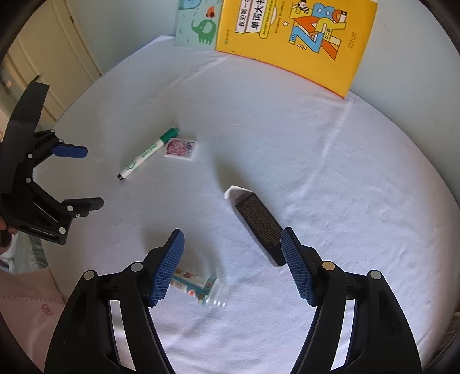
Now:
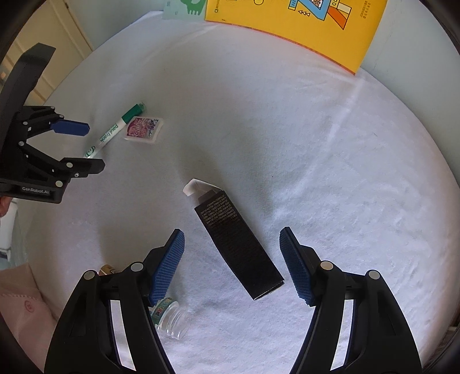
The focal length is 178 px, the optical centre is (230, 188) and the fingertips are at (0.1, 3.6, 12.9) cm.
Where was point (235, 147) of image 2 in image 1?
[256, 163]
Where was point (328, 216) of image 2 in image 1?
[325, 210]
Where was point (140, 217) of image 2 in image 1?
[185, 217]
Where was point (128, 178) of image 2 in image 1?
[172, 187]
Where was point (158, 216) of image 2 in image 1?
[201, 216]
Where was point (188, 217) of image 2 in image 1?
[225, 214]
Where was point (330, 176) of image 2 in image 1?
[325, 182]
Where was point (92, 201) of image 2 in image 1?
[135, 207]
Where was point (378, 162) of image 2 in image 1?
[363, 169]
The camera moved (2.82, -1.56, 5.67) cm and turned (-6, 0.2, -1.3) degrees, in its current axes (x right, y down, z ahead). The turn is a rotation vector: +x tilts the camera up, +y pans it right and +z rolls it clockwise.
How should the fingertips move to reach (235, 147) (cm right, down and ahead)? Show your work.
Same point in image 1: (256, 163)
Lens distortion: small
Corrected for the turn = (256, 163) rotated by (6, -0.2, 1.3) degrees = (257, 144)
Shift in x = 257 − 235 = 22 px
Pixels from centre = 257 − 230 = 27 px
Depth = (focal length × move right − pixels from centre × move ahead) / shift = (178 × 2.82 − 27 × 5.67) / 22 = (501.96 − 153.09) / 22 = 348.87 / 22 = 15.9 cm
Right of the camera = (x − centre x) × depth / focal length = (235 − 230) × 15.9 / 178 = 0.4 cm
Down from the camera = (y − centre y) × depth / focal length = (147 − 188) × 15.9 / 178 = -3.7 cm
From the fingertips = (right, down, depth) − fingertips = (0.4, -3.7, 15.9) − (0.1, 3.6, 12.9) = (0.3, -7.3, 3.0) cm
Between the fingers? no
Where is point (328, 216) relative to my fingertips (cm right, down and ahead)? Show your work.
Same point in image 1: (325, 210)
Lens distortion: large, but it has little effect on this depth
Corrected for the turn = (325, 210) rotated by (6, -0.2, 1.3) degrees = (323, 193)
Shift in y = 193 − 216 = -23 px
Pixels from centre = 193 − 188 = 5 px
Depth = (focal length × move down − pixels from centre × move ahead) / shift = (178 × (-1.56) − 5 × 5.67) / (-23) = (-277.68 − 28.35) / (-23) = -306.03 / (-23) = 13.3 cm
Right of the camera ≈ 8.3 cm
Down from the camera ≈ 2.4 cm
From the fingertips = (right, down, depth) − fingertips = (8.3, 2.4, 13.3) − (0.1, 3.6, 12.9) = (8.2, -1.2, 0.4) cm
Between the fingers? no
